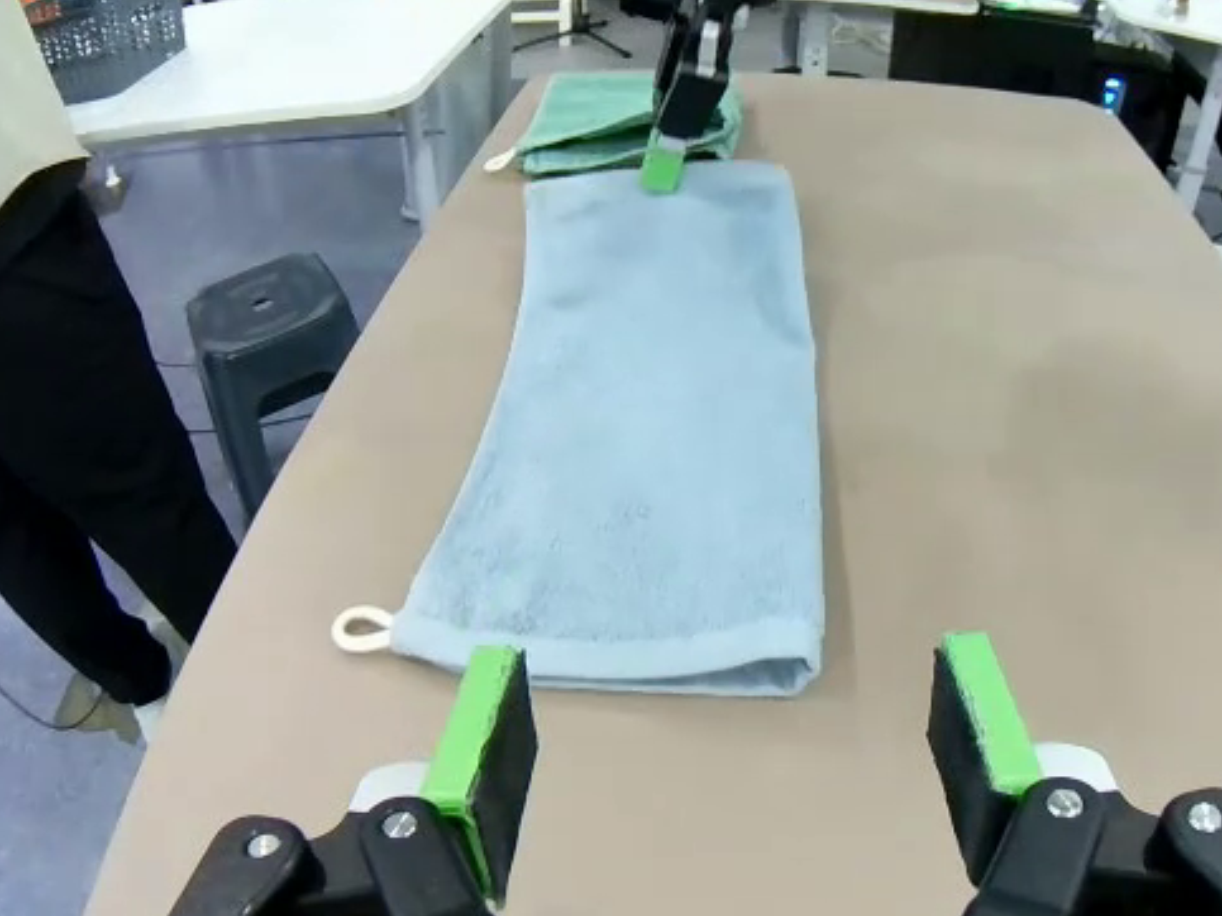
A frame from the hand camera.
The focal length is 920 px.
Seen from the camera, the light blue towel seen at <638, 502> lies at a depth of 42.9 centimetres.
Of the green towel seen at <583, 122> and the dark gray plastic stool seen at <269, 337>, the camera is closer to the green towel.
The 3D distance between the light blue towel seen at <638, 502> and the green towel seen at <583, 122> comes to 41.7 centimetres.
